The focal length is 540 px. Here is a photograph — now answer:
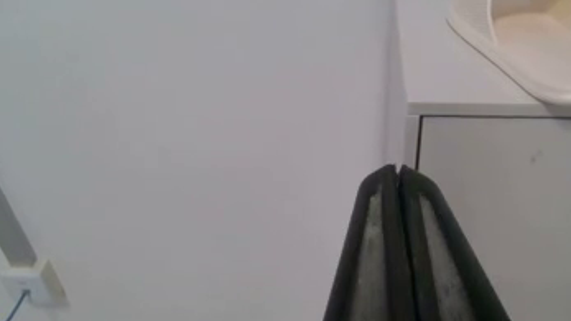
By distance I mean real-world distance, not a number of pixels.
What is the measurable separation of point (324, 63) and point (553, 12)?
9.17 inches

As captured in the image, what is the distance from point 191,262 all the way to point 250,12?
0.345 metres

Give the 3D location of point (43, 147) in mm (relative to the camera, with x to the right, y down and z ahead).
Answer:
(-265, -13, 631)

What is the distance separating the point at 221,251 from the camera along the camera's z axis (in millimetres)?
696

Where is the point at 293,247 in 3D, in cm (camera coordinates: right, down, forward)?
(1.0, 11.1, 67.8)

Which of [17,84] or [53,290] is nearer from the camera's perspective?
[17,84]

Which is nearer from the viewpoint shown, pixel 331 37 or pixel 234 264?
pixel 331 37

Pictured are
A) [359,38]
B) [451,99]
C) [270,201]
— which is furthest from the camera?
[270,201]

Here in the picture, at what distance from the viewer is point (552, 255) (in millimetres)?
348

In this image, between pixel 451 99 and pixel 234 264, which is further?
pixel 234 264

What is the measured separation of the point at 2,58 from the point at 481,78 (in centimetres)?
47.5

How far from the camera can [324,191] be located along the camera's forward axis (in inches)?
24.53

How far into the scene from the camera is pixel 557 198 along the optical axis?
1.046 feet

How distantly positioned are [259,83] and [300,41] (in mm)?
62

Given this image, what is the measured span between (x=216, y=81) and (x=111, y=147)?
0.494 feet

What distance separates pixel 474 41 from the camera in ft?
1.135

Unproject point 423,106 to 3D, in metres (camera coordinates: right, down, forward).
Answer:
(0.076, -0.030, 0.292)

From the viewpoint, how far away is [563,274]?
0.358m

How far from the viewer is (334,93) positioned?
55.3cm

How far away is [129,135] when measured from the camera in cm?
61.2

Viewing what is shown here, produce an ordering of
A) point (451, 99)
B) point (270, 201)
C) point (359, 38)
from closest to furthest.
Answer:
1. point (451, 99)
2. point (359, 38)
3. point (270, 201)

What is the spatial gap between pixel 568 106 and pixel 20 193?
0.614 meters

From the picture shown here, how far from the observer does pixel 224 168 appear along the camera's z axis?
0.623 m
